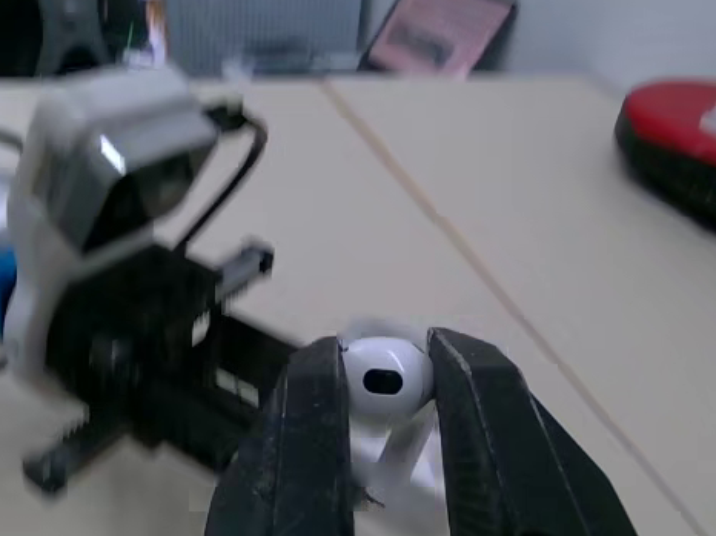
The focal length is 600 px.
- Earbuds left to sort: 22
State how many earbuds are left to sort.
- 22 earbuds
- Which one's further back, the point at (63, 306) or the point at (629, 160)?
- the point at (629, 160)
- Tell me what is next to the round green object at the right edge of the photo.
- The round object at the right edge is red and black rather than green, and only the pale tabletop is plainly next to it.
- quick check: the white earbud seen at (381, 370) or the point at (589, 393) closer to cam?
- the white earbud seen at (381, 370)
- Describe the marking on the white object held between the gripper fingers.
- It has a black oval mark on its rounded white surface.
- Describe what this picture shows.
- Two dark gripper fingers hold a small white earbud above a pale tabletop, with a blurry white and black device on the left and a red and black round object on the right.
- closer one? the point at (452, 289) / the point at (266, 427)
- the point at (266, 427)
